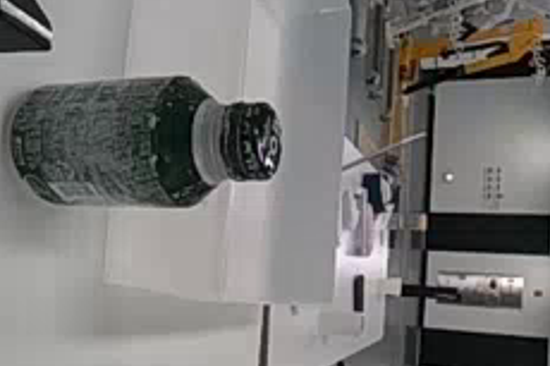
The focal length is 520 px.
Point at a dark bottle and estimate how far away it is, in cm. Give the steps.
Location: (101, 142)
Edge pixels: (8, 142), (280, 142)
Span in the image = 280 - 8 = 272 px
Physical span ≈ 13.8 cm
Distance from the camera = focal length · physical span / span in the image = 520 · 13.8 / 272 = 26.4 cm
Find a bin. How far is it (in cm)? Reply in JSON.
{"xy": [182, 245], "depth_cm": 31.8}
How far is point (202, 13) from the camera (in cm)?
32.6
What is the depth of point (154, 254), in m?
0.324
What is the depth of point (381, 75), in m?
4.857
